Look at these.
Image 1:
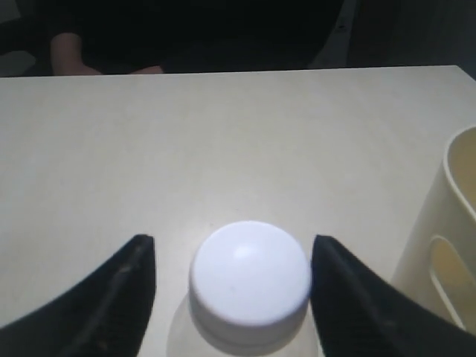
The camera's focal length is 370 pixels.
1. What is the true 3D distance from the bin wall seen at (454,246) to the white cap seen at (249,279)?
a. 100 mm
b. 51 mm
a
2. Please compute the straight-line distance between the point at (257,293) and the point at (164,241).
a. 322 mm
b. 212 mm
b
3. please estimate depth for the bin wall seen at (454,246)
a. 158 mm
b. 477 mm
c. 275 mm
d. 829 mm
a
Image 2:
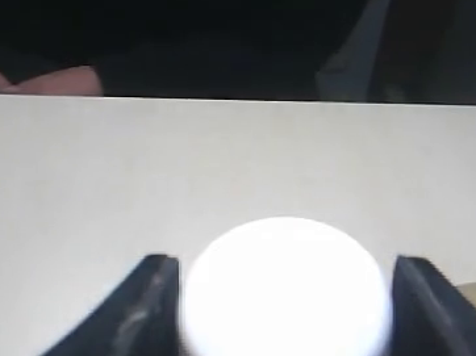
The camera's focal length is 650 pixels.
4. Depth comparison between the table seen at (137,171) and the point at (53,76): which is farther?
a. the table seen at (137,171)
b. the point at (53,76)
b
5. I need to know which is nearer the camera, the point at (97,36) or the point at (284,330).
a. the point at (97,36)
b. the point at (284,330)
b
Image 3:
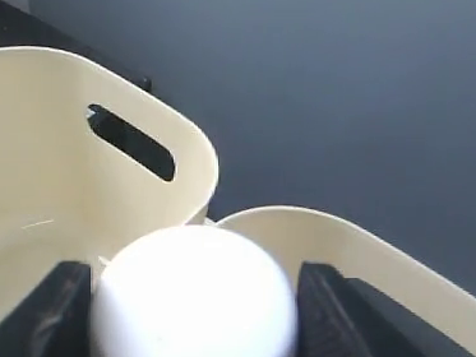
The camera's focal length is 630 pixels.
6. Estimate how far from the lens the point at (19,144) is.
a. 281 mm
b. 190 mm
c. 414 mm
c
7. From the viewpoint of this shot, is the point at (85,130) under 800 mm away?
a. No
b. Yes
b
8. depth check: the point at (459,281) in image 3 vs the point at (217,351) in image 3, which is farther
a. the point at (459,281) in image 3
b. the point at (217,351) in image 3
a
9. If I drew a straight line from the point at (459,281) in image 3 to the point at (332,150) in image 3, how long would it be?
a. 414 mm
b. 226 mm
b
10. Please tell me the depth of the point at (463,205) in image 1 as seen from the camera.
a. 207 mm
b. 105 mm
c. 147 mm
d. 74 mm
c
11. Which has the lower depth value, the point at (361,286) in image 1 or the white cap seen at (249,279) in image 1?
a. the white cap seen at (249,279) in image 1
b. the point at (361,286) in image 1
b
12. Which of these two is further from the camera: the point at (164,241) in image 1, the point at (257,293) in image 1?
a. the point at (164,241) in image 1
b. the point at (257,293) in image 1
a
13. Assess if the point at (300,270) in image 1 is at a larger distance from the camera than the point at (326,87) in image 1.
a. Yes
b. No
b
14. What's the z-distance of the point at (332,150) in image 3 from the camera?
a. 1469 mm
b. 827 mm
b
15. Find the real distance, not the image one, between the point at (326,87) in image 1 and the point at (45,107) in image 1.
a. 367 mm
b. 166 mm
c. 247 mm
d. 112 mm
a
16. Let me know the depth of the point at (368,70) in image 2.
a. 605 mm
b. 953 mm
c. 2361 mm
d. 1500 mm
d
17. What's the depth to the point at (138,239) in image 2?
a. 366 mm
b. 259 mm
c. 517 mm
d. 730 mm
c
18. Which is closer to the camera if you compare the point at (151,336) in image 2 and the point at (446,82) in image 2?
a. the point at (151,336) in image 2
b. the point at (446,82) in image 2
a
